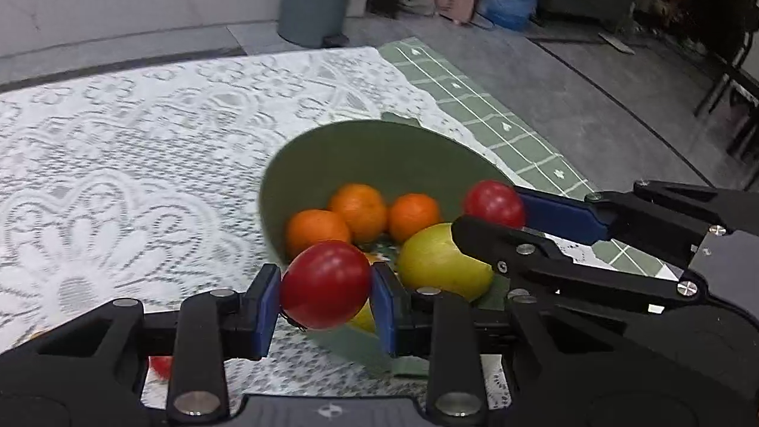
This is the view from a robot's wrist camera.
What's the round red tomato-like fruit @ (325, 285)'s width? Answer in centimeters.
2.7 centimeters
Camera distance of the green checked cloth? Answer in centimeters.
54.1 centimeters
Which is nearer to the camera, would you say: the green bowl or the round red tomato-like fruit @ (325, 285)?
the round red tomato-like fruit
